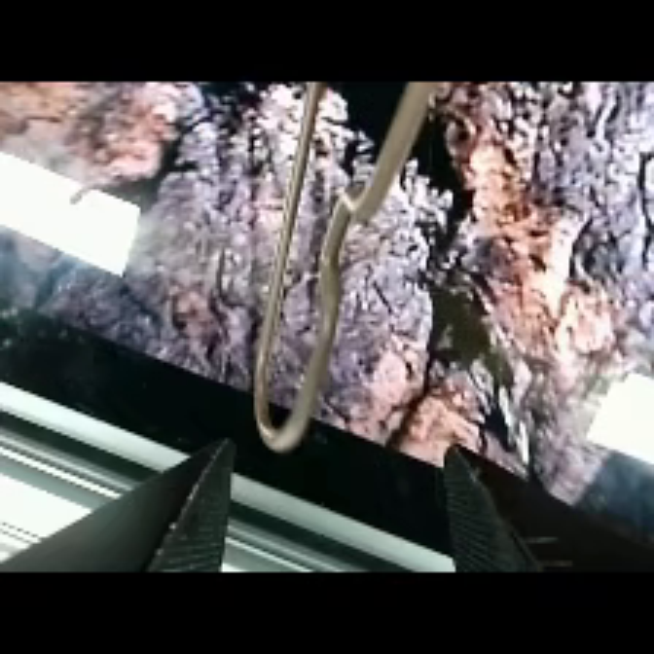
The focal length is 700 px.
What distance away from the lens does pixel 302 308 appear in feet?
0.813

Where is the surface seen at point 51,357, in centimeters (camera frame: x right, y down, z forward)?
(-10.1, 0.7, 27.9)

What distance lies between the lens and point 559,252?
0.222 m

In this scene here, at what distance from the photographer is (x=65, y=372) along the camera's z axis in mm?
280

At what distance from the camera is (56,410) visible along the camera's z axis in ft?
0.944

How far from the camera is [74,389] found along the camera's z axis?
282 millimetres

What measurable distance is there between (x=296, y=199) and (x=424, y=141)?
0.045m

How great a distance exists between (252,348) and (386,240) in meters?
0.065

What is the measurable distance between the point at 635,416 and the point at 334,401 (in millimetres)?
103

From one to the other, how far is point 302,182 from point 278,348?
61 millimetres

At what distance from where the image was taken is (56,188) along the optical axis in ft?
0.822

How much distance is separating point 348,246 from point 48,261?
0.114 m

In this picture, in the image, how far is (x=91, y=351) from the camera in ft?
0.898

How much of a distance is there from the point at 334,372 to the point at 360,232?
0.053m

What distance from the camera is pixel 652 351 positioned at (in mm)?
229

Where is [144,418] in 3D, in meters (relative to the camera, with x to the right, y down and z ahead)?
(-0.064, 0.032, 0.281)

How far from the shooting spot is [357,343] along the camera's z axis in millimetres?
248

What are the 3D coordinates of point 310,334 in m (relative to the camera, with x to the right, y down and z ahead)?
(0.002, -0.002, 0.251)
